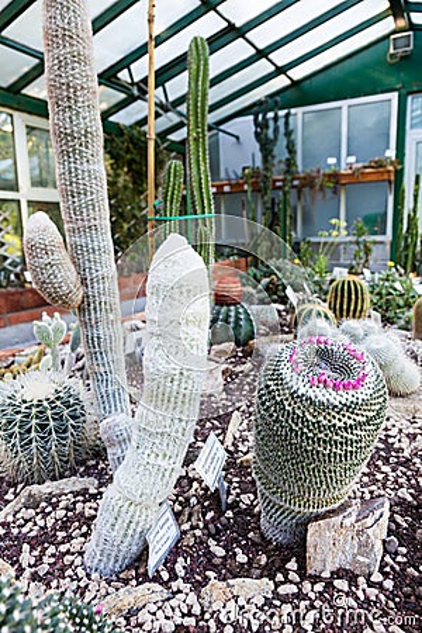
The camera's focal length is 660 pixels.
The distance of the white plastic plant tag at pixel [162, 538] from the green cactus stem at pixel [158, 405] is about 0.170 m.
The distance from the barrel cactus with pink flowers at pixel [312, 431] to point [85, 201] is 0.458 m.
The grey stone at pixel [348, 538] sits 0.807 m from the camera.
distance from the grey stone at pixel [348, 538] to point [328, 421] is roughly 0.167 m
The estimated depth of the green cactus stem at pixel [158, 405] from the camera is 0.798 m.
